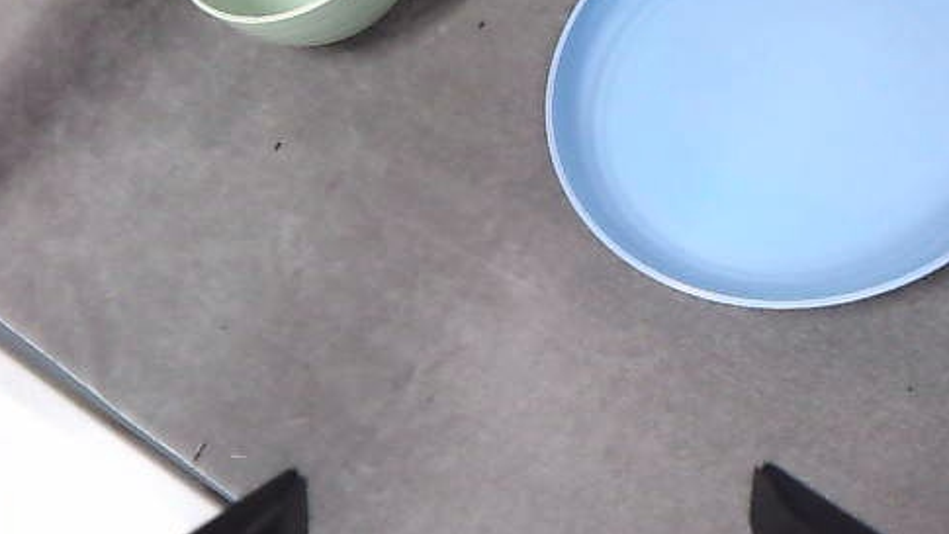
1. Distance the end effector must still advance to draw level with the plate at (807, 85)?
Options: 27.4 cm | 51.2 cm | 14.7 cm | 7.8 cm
27.4 cm
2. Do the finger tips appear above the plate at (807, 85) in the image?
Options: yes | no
no
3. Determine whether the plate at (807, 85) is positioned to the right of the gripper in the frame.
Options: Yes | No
Yes
